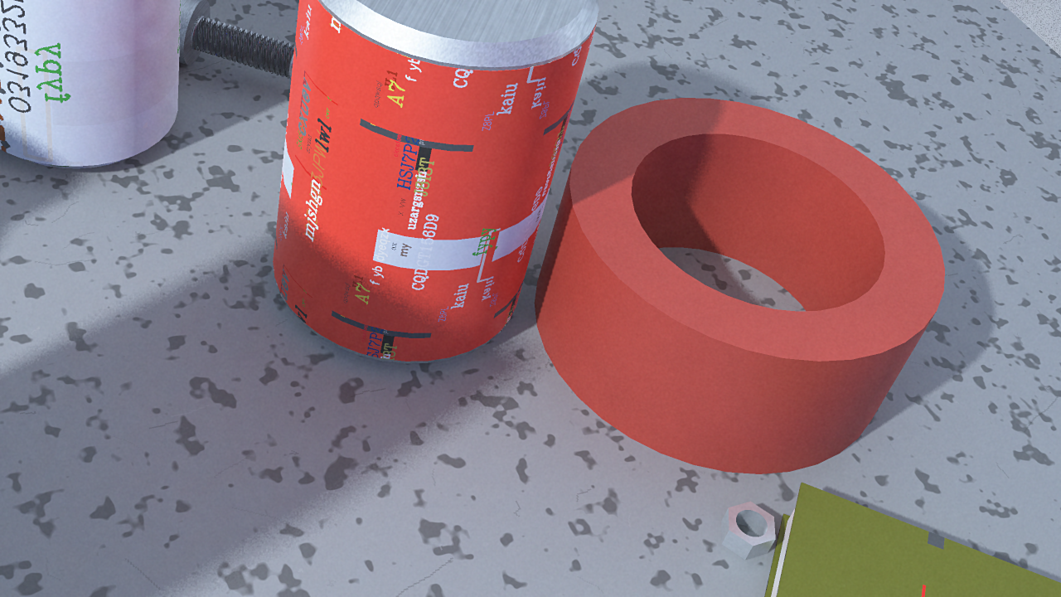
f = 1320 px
### Compute the depth of the nut near <753, 521> in camera coordinates.
About 36.0 cm

### What is the distance between the camera and the can near <421, 166>?
About 32.3 cm

### Can you see whether the spot at <426, 352> or the bolt near <230, 41> is farther from the camera?
The bolt near <230, 41>

### Which is further off, the spot at <312, 266> or the spot at <276, 186>?
The spot at <276, 186>

### depth of the spot at <282, 259>
About 37.4 cm

### Please tell me the depth of the spot at <24, 14> as seen from the camera.
About 36.1 cm

